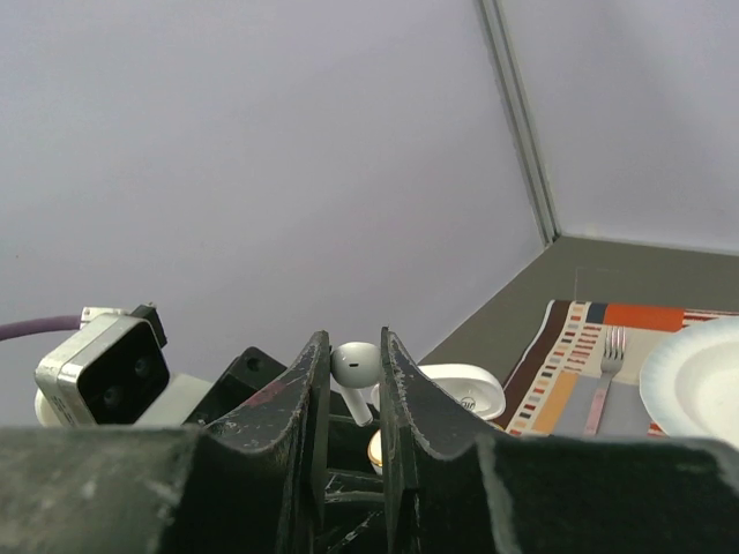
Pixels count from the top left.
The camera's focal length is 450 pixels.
Given 0.6 m, is the surface at x=54, y=256 nearer the camera than that?
Yes
Given 0.1 m, is the surface at x=105, y=312 nearer the camera than that?
No
Given 0.2 m, is the surface at x=109, y=125 nearer the camera than that?
No
Given 0.4 m, is the surface at x=350, y=493 nearer the camera than that?
Yes
Given 0.01 m, is the surface at x=25, y=473 nearer the camera than that?
No
Given 0.2 m, is the surface at x=177, y=44 nearer the camera than that?
No
What's the distance between the surface at x=109, y=125 and the surface at x=142, y=387?
0.411 m
Length of the straight line joining the surface at x=177, y=44 and the surface at x=25, y=473?
0.593 m
